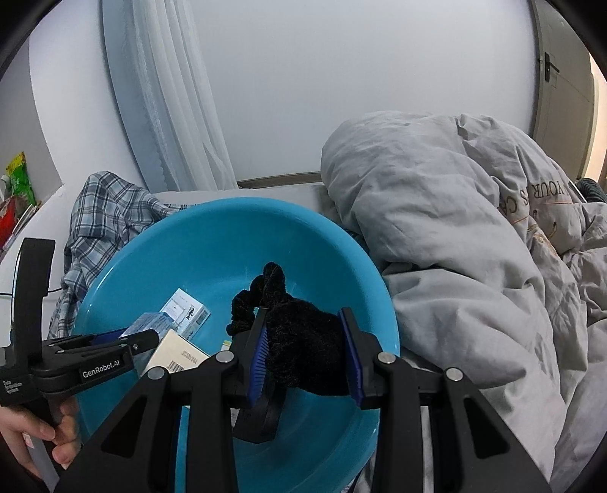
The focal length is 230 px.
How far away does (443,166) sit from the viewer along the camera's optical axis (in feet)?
0.67

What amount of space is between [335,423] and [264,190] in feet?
1.38

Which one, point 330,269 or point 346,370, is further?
point 330,269

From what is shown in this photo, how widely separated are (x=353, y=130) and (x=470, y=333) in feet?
1.12

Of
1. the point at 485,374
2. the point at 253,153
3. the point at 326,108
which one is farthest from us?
the point at 253,153

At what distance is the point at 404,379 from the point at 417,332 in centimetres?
10.8

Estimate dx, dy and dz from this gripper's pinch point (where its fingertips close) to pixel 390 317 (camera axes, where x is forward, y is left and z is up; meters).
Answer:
(0.022, -0.061, -0.009)

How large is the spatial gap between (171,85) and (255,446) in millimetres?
846

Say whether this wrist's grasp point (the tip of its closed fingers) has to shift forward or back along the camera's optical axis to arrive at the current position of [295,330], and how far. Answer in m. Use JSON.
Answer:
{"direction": "back", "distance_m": 0.026}

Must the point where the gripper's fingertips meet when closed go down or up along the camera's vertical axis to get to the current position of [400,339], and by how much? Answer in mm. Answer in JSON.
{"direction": "down", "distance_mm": 32}

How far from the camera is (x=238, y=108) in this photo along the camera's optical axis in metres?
1.04

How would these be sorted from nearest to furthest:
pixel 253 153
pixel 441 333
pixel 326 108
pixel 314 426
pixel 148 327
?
pixel 441 333
pixel 314 426
pixel 148 327
pixel 326 108
pixel 253 153

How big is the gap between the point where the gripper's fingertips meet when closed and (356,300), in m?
0.07

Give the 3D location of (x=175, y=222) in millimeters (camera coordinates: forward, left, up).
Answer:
(272, 166, 40)

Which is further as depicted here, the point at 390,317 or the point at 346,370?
the point at 390,317

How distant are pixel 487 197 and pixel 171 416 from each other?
33.2 cm

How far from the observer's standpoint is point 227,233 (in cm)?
28.7

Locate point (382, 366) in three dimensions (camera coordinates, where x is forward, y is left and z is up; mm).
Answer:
(69, -27, -38)

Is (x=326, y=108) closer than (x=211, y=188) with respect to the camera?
No

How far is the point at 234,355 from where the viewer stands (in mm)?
74

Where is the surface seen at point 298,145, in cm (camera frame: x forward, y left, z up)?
(120.2, 2.1, 59.9)

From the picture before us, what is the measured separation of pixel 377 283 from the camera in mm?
172

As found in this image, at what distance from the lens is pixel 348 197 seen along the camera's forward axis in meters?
0.27

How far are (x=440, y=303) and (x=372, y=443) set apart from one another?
10.9 centimetres

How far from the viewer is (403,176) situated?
208mm

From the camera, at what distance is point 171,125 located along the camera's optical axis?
583 millimetres

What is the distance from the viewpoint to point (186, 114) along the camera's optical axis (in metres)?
0.59
